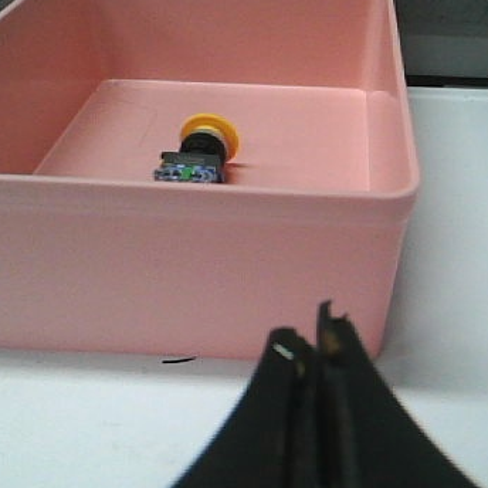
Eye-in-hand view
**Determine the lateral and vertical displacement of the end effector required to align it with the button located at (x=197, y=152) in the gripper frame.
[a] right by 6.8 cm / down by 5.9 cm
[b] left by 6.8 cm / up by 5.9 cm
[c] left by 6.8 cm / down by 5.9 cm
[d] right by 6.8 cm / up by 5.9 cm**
c

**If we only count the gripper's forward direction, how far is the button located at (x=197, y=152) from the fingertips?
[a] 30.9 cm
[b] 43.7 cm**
a

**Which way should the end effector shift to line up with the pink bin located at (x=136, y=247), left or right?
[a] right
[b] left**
b

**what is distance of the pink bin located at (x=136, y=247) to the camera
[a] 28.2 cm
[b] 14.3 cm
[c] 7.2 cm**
a

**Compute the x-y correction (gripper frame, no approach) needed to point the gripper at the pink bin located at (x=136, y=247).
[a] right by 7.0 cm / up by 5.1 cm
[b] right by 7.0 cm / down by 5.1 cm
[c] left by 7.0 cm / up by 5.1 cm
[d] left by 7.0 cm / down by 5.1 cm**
d

